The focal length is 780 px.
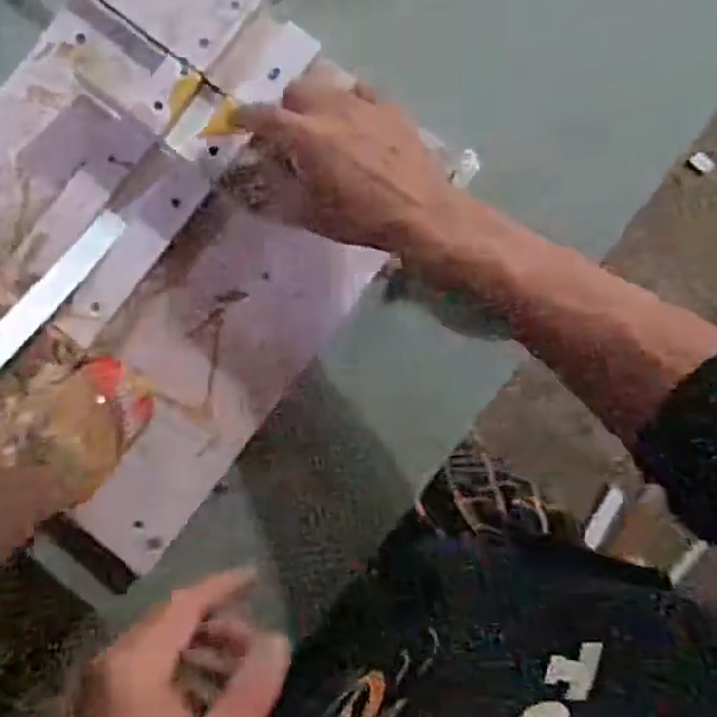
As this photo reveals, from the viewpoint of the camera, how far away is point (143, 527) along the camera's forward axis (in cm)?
56.3

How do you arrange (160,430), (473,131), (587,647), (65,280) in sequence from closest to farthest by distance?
(587,647) → (65,280) → (160,430) → (473,131)

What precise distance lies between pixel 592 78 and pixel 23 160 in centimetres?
41.9

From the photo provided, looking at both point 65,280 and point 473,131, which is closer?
point 65,280

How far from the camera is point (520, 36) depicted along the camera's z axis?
591 millimetres

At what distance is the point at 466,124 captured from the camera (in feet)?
2.086

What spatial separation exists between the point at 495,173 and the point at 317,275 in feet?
0.605

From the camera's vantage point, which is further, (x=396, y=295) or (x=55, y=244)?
(x=396, y=295)

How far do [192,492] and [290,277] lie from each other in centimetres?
16.9

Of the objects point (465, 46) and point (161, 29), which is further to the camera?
point (465, 46)

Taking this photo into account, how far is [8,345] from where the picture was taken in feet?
1.596

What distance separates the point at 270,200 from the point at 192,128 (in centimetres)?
7.7

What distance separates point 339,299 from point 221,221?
0.101 m

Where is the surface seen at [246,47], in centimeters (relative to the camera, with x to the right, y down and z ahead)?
(-8.2, -23.0, 54.0)

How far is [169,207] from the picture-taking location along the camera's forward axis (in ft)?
1.728

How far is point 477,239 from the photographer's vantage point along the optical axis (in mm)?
451

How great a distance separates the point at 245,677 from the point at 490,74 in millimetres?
463

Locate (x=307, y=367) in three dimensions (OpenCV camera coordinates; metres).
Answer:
(-0.040, 0.004, 0.568)

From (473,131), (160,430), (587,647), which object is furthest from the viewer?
(473,131)

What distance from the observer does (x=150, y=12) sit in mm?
524

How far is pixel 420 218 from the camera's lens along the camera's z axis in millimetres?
456

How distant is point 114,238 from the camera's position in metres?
0.520

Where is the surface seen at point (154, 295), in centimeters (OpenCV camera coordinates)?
(-14.8, -4.6, 54.2)
